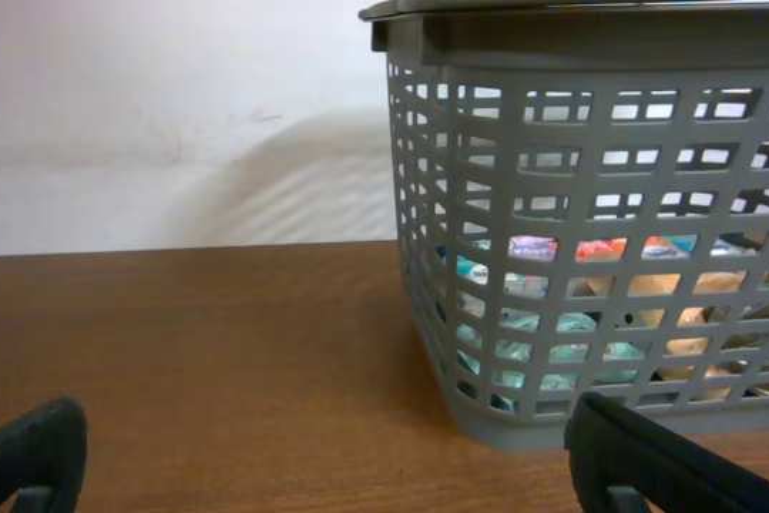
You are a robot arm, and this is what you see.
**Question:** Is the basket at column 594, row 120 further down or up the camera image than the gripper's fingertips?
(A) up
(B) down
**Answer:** A

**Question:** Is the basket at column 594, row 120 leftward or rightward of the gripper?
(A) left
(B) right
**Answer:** B

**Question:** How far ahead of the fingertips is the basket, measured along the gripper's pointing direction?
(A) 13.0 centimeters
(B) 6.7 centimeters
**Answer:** A

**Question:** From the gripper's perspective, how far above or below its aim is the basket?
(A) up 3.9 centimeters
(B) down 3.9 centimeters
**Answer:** A

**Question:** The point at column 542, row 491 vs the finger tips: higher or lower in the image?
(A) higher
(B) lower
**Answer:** B

